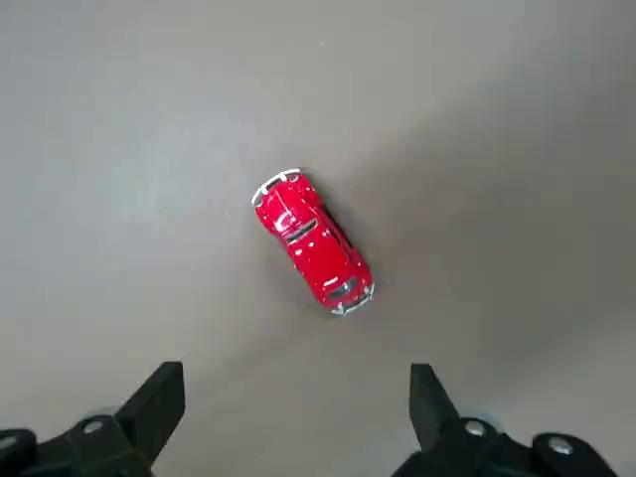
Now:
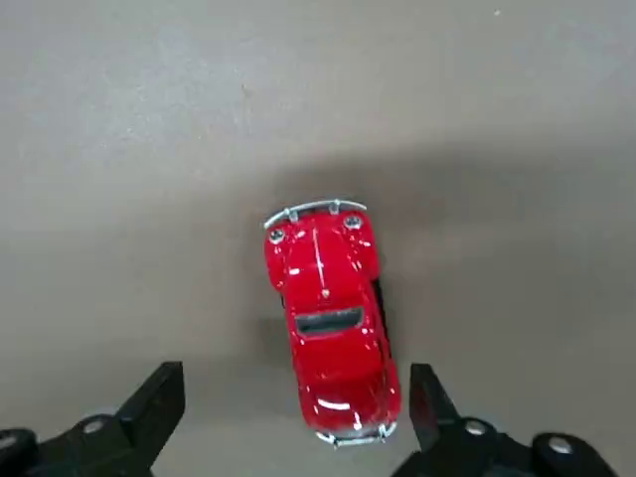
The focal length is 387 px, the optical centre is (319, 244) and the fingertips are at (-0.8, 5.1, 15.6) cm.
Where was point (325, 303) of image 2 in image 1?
[295, 224]
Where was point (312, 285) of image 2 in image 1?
[286, 219]
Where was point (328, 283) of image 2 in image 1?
[293, 214]
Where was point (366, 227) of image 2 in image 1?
[304, 180]
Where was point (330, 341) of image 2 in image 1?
[304, 239]
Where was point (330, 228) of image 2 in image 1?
[286, 188]
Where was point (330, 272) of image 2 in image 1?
[292, 208]
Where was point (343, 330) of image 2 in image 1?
[309, 231]
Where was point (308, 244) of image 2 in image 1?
[276, 201]
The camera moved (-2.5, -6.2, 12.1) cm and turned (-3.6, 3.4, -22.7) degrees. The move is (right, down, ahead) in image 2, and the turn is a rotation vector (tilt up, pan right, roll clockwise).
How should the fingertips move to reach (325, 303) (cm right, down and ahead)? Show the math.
Same point in image 1: (295, 224)
Lens distortion: small
Without the rotation = (295, 224) rotated by (3.6, -3.4, 22.7) degrees = (287, 188)
Shift in y = 188 - 303 = -115 px
Pixels from centre = 188 - 244 = -56 px
Depth = (focal length × move down - pixels from centre × move ahead) / shift = (387 × (-6.2) - (-56) × 12.1) / (-115) = (-2399.4 - (-677.6)) / (-115) = -1721.8 / (-115) = 15.0 cm
Right of the camera = (x - centre x) × depth / focal length = (325 - 319) × 15.0 / 387 = 0.2 cm
Down from the camera = (y - centre y) × depth / focal length = (303 - 244) × 15.0 / 387 = 2.3 cm
From the fingertips = (right, down, depth) - fingertips = (0.2, 2.3, 15.0) - (-0.8, 5.1, 15.6) = (1.0, -2.8, -0.6) cm
Between the fingers? no
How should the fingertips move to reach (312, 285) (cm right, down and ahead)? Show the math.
Same point in image 1: (286, 219)
Lens distortion: small
Without the rotation = (286, 219) rotated by (3.6, -3.4, 22.7) degrees = (280, 179)
Shift in y = 179 - 285 = -106 px
Pixels from centre = 179 - 244 = -65 px
Depth = (focal length × move down - pixels from centre × move ahead) / shift = (387 × (-6.2) - (-65) × 12.1) / (-106) = (-2399.4 - (-786.5)) / (-106) = -1612.9 / (-106) = 15.2 cm
Right of the camera = (x - centre x) × depth / focal length = (312 - 319) × 15.2 / 387 = -0.3 cm
Down from the camera = (y - centre y) × depth / focal length = (285 - 244) × 15.2 / 387 = 1.6 cm
From the fingertips = (right, down, depth) - fingertips = (-0.3, 1.6, 15.2) - (-0.8, 5.1, 15.6) = (0.5, -3.5, -0.4) cm
Between the fingers? no
